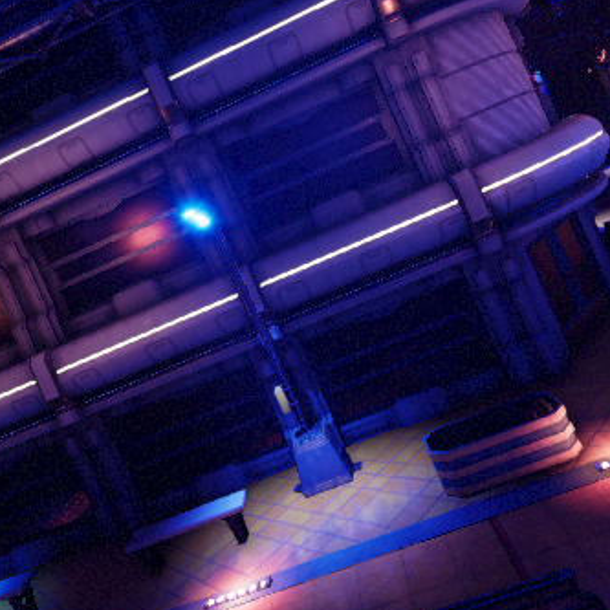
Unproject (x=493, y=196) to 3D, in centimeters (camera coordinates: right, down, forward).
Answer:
(366, -219, 1185)

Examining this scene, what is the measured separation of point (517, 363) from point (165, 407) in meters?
7.93

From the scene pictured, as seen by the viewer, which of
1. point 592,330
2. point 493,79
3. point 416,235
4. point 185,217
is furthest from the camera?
point 592,330

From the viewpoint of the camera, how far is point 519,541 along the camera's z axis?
8736mm

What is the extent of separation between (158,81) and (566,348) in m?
10.5

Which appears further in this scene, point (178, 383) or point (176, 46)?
point (178, 383)

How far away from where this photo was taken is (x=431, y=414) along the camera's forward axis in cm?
1358

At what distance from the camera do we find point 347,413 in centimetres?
1401

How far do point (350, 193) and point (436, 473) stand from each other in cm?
580

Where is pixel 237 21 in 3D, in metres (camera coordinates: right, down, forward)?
(-1.49, -6.23, 12.14)

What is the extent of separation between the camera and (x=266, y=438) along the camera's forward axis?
14.2 m

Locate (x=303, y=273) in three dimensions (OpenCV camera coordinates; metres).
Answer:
(-0.08, -0.69, 12.16)

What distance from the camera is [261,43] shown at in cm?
1135

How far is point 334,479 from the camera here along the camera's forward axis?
482 inches

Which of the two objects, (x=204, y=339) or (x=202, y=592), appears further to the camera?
(x=204, y=339)

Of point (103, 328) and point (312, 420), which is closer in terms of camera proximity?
point (103, 328)

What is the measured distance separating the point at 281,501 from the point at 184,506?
293cm

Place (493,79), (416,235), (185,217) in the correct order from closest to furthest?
(185,217) < (416,235) < (493,79)

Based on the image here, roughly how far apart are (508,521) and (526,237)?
6.57 metres

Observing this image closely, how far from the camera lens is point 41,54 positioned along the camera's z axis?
10.0 metres

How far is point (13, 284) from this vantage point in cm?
1328

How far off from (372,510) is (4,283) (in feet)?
30.9

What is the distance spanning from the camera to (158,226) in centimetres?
1332
